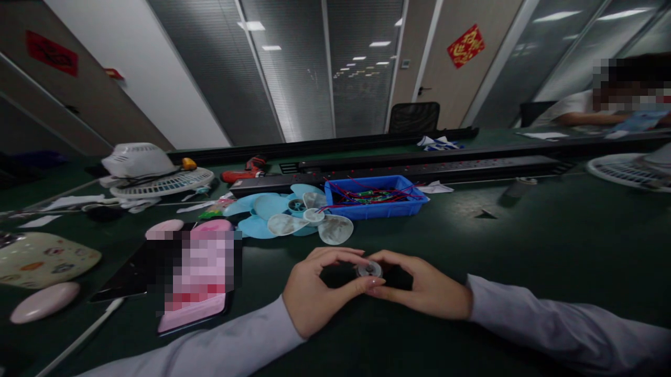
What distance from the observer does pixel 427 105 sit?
1.573m

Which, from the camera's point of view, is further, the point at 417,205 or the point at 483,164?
the point at 483,164

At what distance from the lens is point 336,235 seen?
12.29 inches

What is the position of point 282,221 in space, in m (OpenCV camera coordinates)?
(-0.105, 0.077, 0.315)

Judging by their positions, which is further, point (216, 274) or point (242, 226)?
point (242, 226)

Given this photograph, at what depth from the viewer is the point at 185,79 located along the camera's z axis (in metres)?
2.018

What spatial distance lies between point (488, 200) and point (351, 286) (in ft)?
1.411

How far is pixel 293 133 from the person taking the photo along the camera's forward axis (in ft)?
8.929

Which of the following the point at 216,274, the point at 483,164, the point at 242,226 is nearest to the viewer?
the point at 216,274

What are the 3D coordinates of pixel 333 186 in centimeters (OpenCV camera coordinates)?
(-0.9, -1.4, 40.5)

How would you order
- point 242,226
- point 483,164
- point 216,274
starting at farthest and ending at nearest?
1. point 483,164
2. point 242,226
3. point 216,274

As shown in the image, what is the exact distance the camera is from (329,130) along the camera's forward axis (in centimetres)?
268.1

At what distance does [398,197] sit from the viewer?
368 millimetres

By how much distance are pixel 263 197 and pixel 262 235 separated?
0.110 meters

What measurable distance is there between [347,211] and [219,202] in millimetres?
346

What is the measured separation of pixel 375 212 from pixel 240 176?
0.414 metres

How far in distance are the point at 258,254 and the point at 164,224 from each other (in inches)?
8.74

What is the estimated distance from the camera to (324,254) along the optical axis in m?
0.197

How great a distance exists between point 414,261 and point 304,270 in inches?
5.37

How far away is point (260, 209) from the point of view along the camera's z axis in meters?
0.329

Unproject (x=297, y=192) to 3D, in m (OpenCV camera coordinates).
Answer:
(-0.092, 0.005, 0.386)

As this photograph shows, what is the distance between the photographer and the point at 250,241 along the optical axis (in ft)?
1.031
